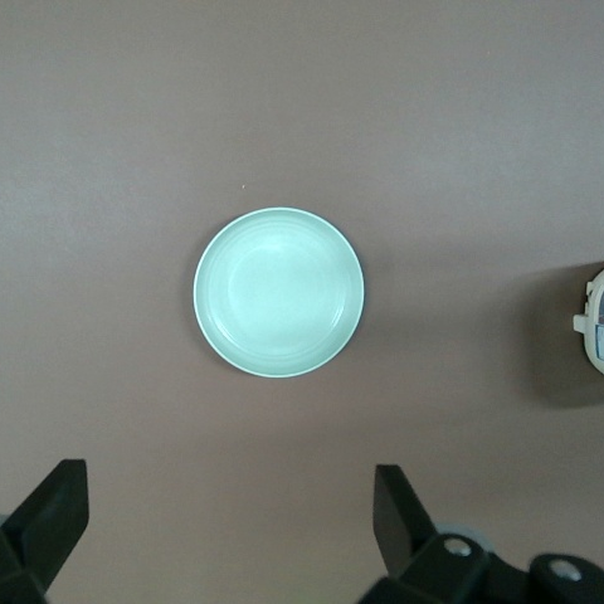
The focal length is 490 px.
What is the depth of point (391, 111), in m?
0.524
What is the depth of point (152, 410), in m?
0.568
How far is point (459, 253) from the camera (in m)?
0.547
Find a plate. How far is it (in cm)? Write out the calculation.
Location: (278, 282)
Endpoints: (194, 292), (363, 292)
Size in the image = 363 - 194 = 169 px
Physical size: about 18.4 cm
Depth = focal length * physical size / size in the image = 490 * 18.4 / 169 = 53.3 cm
